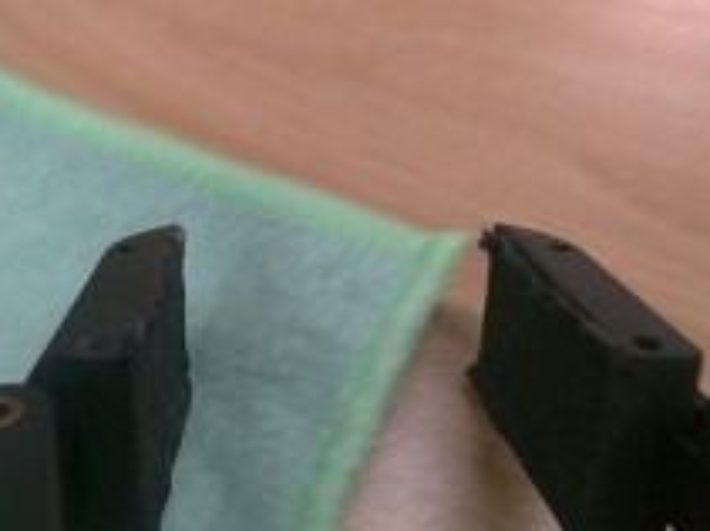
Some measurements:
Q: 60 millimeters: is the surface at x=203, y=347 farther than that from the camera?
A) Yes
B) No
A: A
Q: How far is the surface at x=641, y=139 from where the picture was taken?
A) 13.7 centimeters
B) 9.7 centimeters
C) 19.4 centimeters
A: A
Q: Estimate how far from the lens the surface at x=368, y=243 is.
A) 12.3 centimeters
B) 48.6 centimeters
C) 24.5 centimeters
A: A
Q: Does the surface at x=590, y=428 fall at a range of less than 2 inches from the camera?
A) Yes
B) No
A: B
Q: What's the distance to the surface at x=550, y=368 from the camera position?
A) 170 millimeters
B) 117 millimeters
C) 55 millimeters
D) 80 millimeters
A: D
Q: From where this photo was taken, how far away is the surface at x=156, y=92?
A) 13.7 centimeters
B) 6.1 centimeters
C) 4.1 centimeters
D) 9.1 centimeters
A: A
